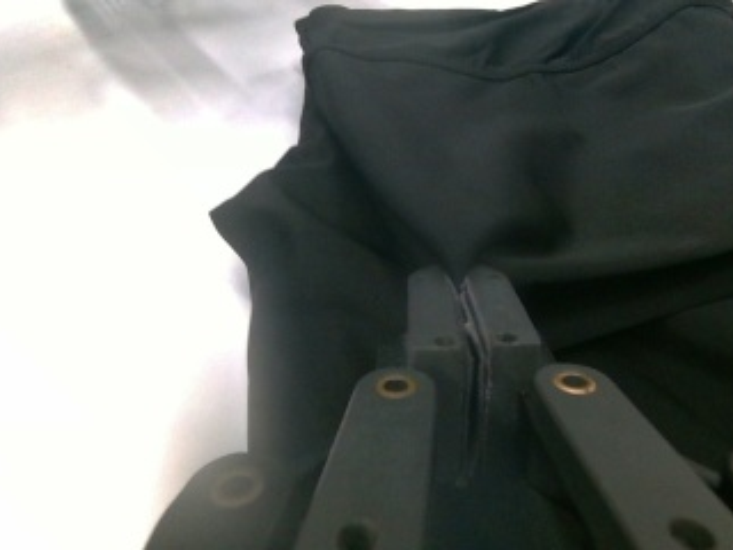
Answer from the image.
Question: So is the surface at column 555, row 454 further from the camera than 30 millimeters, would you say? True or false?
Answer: true

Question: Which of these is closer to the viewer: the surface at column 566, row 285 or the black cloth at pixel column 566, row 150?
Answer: the surface at column 566, row 285

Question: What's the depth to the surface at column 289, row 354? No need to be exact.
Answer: 129 millimeters

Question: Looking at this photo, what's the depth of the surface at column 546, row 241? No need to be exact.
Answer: 151 millimeters

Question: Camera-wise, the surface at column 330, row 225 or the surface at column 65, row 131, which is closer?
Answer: the surface at column 330, row 225

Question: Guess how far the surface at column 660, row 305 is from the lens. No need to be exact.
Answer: 124 millimeters

